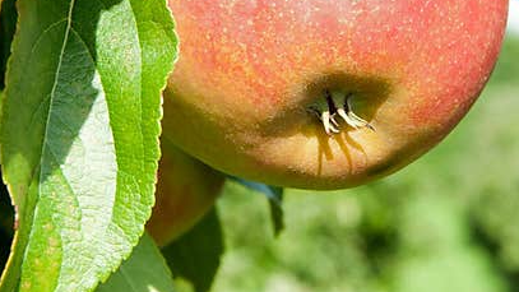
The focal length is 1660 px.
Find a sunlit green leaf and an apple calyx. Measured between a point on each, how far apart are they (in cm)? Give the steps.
Sunlit green leaf: pixel (80, 102), depth ~ 30.9 cm
Apple calyx: pixel (338, 115), depth ~ 33.5 cm
Difference in the image plane ~ 4.9 cm
Depth difference = 33.5 - 30.9 = 2.6 cm
Straight-line distance = sqrt(difference in the image plane**2 + depth difference**2) = sqrt(4.9**2 + 2.6**2) = 5.5 cm
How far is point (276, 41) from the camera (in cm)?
31.9
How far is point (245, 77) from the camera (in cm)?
32.3
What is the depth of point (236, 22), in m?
0.319
